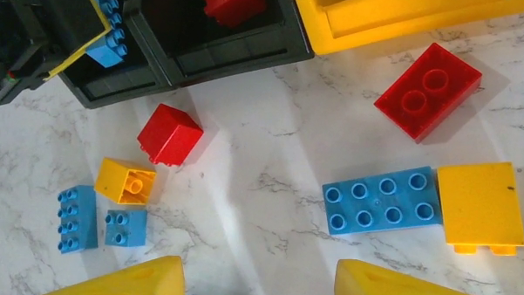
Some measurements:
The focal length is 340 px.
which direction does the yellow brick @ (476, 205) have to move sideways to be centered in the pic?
left

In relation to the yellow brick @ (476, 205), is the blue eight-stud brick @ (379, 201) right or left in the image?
left

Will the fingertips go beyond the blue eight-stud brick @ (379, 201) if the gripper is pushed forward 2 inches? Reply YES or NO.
NO

